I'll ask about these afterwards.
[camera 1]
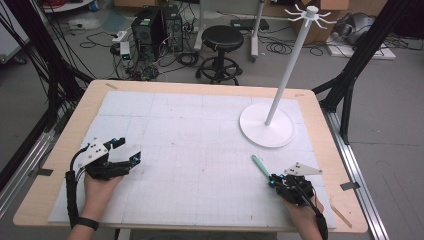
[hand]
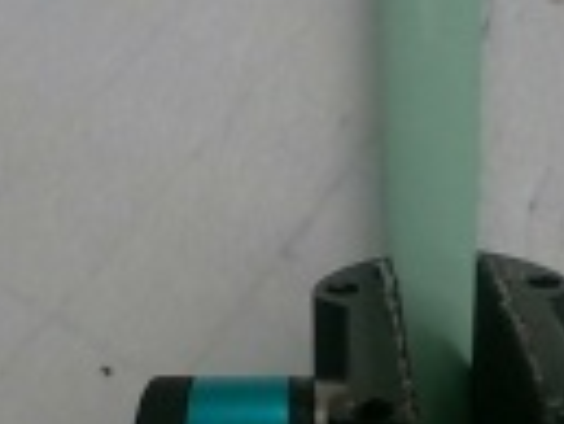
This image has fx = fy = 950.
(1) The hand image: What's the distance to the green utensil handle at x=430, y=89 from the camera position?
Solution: 12.1 cm.
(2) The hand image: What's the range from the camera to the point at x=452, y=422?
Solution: 9.5 cm.
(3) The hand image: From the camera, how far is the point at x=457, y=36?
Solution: 12.7 cm.
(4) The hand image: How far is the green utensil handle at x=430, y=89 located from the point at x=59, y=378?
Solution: 5.9 cm.
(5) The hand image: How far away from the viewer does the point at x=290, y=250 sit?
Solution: 12.8 cm.
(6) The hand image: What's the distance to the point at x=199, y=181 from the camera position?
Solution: 13.6 cm.
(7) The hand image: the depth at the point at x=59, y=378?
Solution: 12.1 cm.
